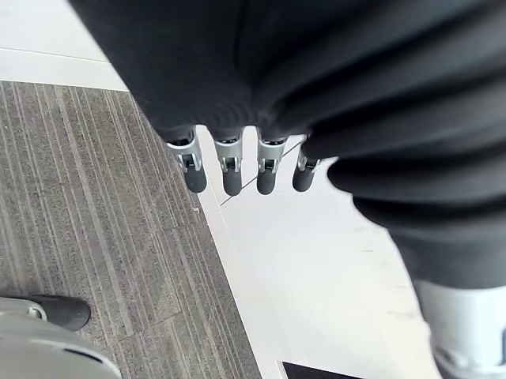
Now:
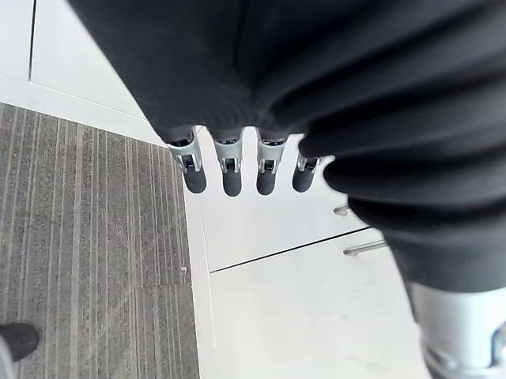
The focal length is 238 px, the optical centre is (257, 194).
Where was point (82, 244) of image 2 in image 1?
[95, 200]
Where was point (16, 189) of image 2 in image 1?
[18, 159]
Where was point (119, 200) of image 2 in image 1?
[118, 155]
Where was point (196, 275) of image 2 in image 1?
[209, 213]
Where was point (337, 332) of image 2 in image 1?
[341, 226]
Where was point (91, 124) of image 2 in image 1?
[66, 83]
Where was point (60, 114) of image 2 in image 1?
[34, 79]
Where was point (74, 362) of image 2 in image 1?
[121, 299]
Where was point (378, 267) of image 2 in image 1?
hidden
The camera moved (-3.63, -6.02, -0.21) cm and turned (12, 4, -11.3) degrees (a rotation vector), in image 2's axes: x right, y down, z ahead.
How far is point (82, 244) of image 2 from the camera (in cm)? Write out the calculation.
Same point in image 1: (95, 200)
Lens distortion: small
Corrected for the turn = (95, 200) rotated by (-12, -4, 11.3) degrees = (64, 216)
Disparity in y = 216 - 244 = -28 px
Pixels from centre = 216 - 194 = 22 px
Depth = (focal length * move down - pixels from centre * move ahead) / disparity = (238 * (-6.02) - 22 * (-0.21)) / (-28) = (-1432.76 - (-4.62)) / (-28) = -1428.14 / (-28) = 51.0 cm
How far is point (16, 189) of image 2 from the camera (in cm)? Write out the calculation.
Same point in image 1: (18, 159)
Lens distortion: small
Corrected for the turn = (18, 159) rotated by (-12, -4, 11.3) degrees = (-2, 158)
Disparity in y = 158 - 189 = -31 px
Pixels from centre = 158 - 194 = -36 px
Depth = (focal length * move down - pixels from centre * move ahead) / disparity = (238 * (-6.02) - (-36) * (-0.21)) / (-31) = (-1432.76 - 7.56) / (-31) = -1440.32 / (-31) = 46.5 cm
